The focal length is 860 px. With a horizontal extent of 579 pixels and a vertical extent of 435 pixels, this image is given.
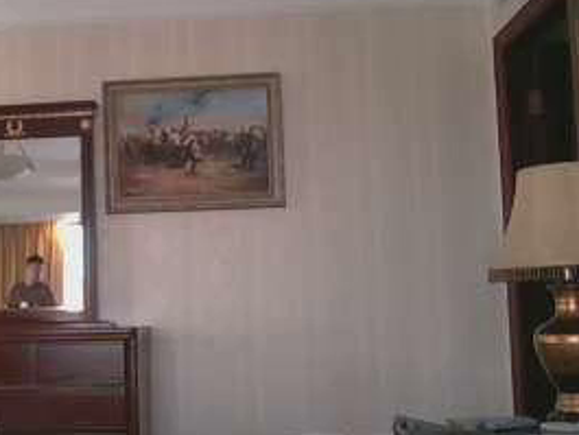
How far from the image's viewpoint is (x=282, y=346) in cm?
368.9

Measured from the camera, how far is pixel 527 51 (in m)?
3.64

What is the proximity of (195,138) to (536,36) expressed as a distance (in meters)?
1.42

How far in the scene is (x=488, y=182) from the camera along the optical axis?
3.83 m

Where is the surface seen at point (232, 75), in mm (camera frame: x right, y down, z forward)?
(-257, -627, 3817)

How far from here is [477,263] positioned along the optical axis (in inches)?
148.54

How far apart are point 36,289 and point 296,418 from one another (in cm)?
124.5

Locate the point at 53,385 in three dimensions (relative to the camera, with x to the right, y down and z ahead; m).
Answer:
(-0.898, 0.645, 3.168)

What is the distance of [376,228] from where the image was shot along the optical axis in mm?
3779

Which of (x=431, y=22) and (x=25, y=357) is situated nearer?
(x=25, y=357)

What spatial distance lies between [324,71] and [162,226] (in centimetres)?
98.5

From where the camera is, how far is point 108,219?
12.147ft

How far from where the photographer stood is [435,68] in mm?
3879

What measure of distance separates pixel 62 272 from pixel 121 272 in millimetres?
257

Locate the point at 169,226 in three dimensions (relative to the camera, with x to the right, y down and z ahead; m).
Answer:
(-0.527, 0.039, 3.719)

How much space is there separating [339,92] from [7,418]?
1.96 meters

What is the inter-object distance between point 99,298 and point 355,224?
115.0 cm

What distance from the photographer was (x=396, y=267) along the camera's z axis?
376.3cm

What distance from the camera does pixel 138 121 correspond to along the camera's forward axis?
3759mm
